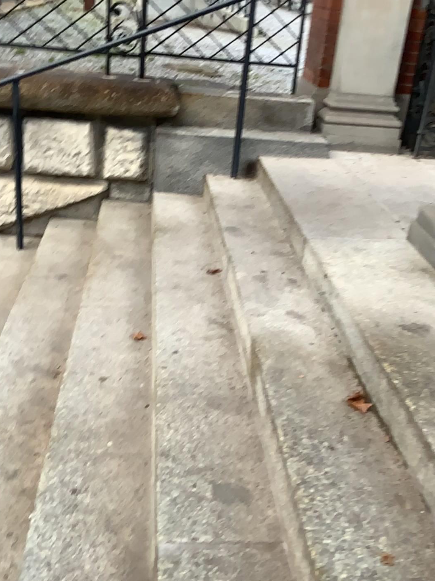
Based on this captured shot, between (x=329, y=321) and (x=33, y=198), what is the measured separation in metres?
2.49

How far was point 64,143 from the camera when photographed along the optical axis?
414 cm

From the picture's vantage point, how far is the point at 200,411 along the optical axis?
2096mm

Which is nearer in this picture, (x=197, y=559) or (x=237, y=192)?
(x=197, y=559)

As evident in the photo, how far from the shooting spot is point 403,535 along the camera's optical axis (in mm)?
1525

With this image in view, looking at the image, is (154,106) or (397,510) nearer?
(397,510)

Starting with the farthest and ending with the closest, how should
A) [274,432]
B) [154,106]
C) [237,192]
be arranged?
[154,106] > [237,192] > [274,432]

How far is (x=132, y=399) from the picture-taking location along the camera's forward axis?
2350 mm

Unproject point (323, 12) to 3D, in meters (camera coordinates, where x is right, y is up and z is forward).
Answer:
(0.72, 1.87, 4.27)

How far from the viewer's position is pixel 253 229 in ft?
10.5

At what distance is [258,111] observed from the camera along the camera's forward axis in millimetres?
4238

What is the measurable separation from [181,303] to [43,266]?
1.27 metres

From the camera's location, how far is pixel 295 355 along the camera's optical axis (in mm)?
2187

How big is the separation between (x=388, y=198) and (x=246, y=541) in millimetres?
2243

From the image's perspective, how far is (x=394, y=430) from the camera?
5.89 ft

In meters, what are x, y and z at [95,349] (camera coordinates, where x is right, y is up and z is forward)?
(-0.48, -0.23, 2.62)

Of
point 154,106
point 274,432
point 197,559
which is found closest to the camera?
point 197,559

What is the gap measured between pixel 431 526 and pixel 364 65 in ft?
11.0

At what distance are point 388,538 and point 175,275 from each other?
1.71 meters

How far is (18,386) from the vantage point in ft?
8.45

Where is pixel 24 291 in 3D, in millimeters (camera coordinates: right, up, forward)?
(-1017, -2, 3459)

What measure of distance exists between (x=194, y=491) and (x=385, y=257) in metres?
1.35

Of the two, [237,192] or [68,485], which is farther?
[237,192]
